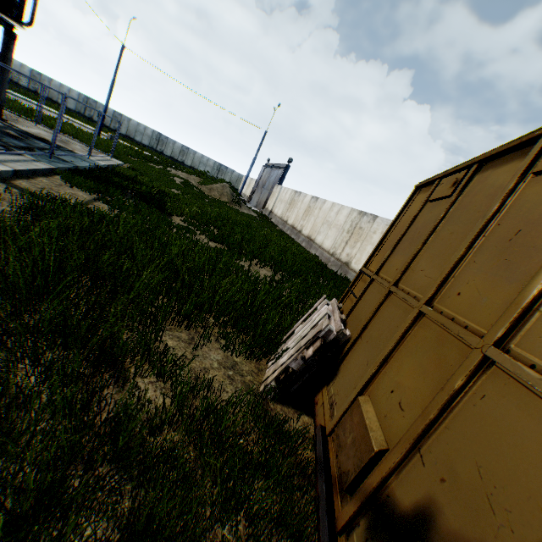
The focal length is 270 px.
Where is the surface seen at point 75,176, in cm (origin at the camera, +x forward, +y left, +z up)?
(895, 644, 312)

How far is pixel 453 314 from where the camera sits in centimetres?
195

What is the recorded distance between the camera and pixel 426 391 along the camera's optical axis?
1771 millimetres

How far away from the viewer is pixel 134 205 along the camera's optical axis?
8.65 m

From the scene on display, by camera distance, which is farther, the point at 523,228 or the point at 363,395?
the point at 363,395

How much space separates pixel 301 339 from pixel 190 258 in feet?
11.1

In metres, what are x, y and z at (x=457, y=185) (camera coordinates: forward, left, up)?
(3.08, -2.12, 0.98)

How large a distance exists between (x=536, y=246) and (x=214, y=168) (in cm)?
5340

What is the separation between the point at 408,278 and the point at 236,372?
254 cm

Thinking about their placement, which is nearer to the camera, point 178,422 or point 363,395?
point 363,395

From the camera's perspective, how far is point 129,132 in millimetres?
44906

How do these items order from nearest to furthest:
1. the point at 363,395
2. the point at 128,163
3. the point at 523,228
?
the point at 523,228 → the point at 363,395 → the point at 128,163

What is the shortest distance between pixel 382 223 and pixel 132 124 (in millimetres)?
47548

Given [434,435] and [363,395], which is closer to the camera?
[434,435]

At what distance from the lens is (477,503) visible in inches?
44.9

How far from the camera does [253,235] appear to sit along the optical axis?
12.0 meters

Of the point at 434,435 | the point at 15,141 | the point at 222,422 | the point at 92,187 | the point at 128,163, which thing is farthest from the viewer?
the point at 128,163

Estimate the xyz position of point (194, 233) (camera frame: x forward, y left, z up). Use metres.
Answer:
(9.50, 2.69, 1.32)

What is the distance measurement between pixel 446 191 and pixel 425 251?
0.88 metres

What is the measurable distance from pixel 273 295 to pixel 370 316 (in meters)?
3.07

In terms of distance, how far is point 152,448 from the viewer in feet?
6.81

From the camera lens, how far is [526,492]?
3.32 feet

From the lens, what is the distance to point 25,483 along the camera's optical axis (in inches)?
66.9
